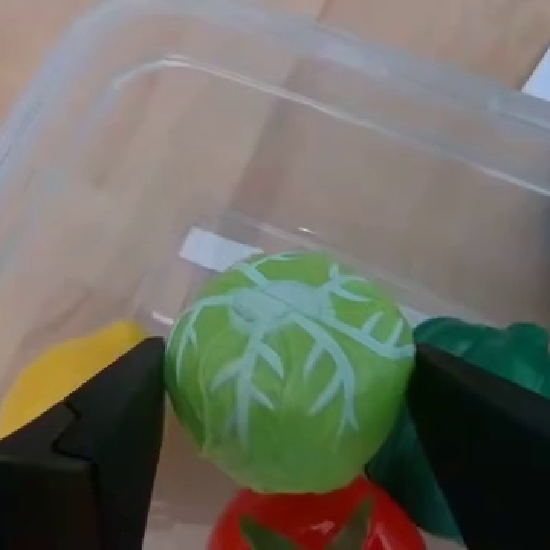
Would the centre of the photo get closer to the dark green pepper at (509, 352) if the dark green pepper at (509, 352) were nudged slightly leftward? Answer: yes
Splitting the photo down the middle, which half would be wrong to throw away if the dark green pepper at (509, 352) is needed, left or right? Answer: right
